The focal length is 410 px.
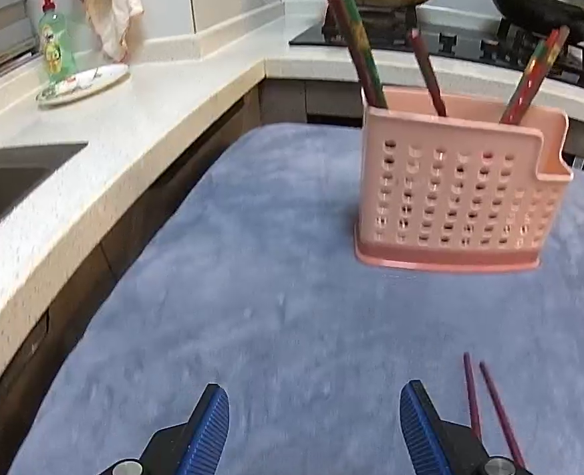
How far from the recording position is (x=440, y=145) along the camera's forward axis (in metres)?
0.28

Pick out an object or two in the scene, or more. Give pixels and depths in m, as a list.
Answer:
- blue cloth [284, 330]: 0.309 m
- white counter [23, 247]: 0.322 m
- pink perforated utensil basket [458, 190]: 0.302 m

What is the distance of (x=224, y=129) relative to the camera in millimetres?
629

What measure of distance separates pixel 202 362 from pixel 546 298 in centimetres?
30.2

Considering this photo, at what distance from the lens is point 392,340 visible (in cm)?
29.7

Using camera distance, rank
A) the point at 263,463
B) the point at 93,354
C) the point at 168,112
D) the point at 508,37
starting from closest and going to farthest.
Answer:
the point at 263,463, the point at 93,354, the point at 168,112, the point at 508,37

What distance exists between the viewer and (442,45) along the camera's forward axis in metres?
0.77

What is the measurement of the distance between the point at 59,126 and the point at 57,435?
50.0cm

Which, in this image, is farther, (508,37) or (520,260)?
(508,37)

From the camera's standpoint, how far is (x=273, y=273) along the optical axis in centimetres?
35.9

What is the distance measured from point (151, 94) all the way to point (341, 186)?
1.208ft

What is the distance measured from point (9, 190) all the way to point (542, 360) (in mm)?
714

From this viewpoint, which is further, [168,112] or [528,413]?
[168,112]

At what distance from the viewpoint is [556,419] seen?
22.9 cm

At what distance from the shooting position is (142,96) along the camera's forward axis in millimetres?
617

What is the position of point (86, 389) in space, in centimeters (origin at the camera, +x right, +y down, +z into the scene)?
(-15.9, 11.1, 27.0)

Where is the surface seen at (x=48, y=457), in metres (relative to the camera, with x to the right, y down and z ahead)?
(-0.178, 0.150, 0.224)

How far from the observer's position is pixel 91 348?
0.30m
